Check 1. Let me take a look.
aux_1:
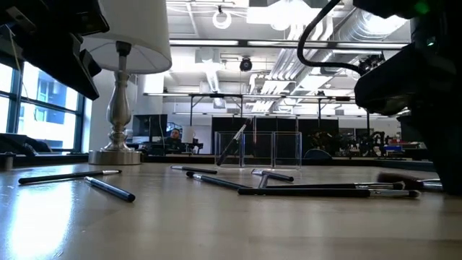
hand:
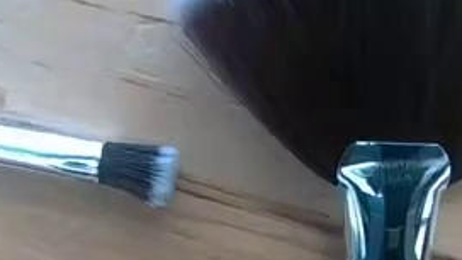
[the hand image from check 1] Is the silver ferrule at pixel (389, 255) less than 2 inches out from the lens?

No

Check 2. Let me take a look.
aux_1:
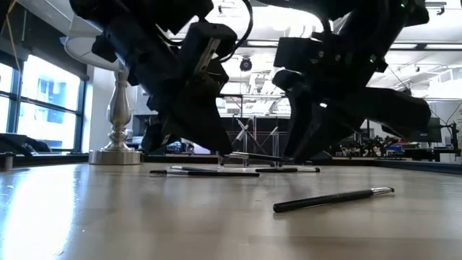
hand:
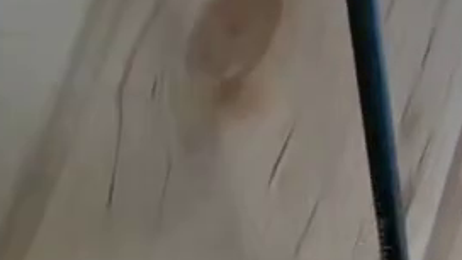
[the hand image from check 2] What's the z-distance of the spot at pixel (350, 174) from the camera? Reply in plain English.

About 5.3 inches from the camera.

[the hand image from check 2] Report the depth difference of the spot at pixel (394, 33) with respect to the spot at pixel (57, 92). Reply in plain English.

Roughly 0.8 inches.

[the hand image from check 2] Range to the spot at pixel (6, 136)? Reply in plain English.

It's roughly 4.6 inches from the lens.

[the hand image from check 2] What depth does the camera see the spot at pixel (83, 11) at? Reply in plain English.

It's about 4.9 inches away.

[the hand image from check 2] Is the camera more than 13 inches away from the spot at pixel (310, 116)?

No

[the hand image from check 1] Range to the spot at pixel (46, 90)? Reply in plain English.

That's 3.7 inches.

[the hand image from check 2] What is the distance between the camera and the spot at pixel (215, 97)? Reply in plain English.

Roughly 5.1 inches from the viewpoint.

